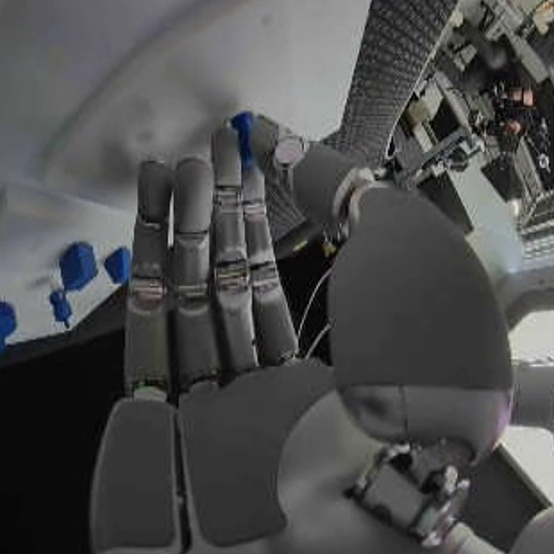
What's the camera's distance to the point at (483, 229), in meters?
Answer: 2.867
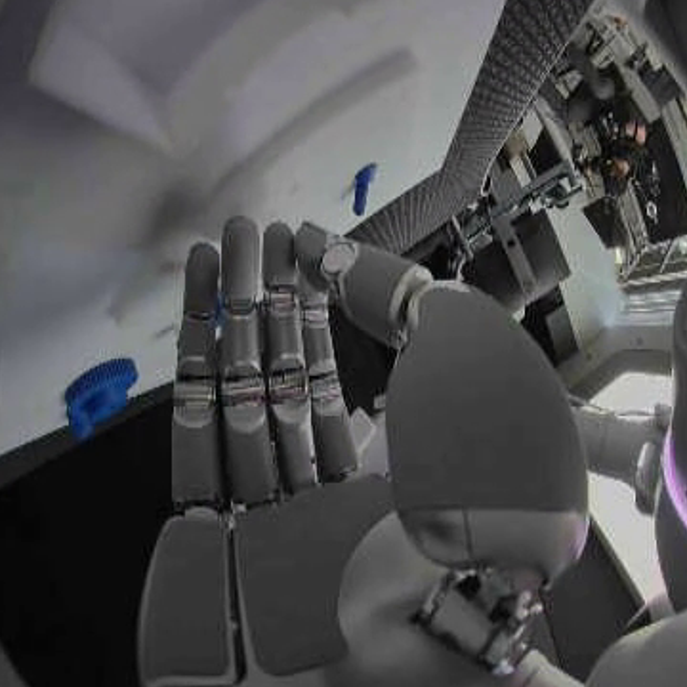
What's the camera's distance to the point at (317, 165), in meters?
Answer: 0.109
